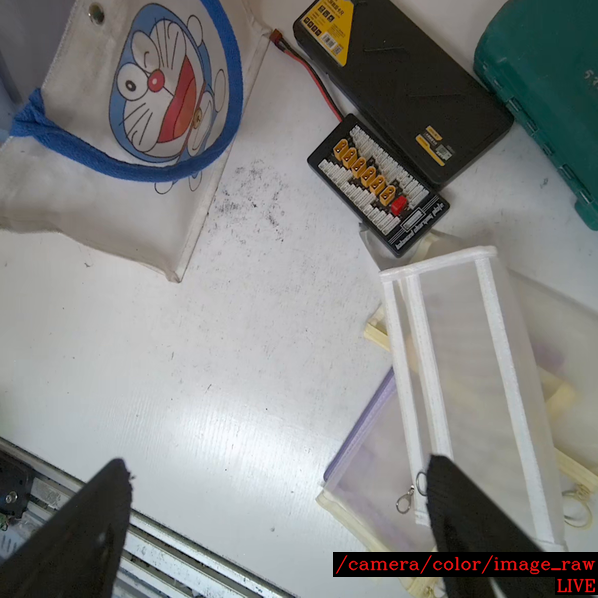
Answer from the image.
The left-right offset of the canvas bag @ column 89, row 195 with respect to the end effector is 15.8 centimetres left.
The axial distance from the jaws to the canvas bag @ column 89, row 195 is 23.3 centimetres.
